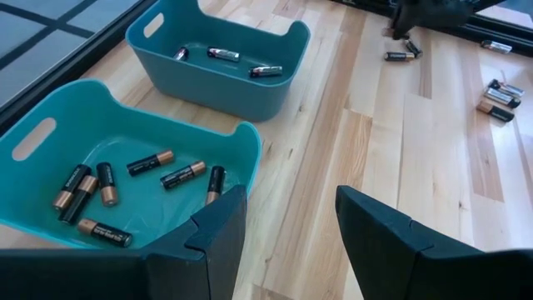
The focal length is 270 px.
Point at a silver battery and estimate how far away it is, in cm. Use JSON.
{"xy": [491, 45], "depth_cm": 52.1}
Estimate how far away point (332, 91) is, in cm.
41.2
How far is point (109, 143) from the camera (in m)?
0.311
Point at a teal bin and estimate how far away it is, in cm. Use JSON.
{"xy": [210, 82], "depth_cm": 30.9}
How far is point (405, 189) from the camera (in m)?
0.330
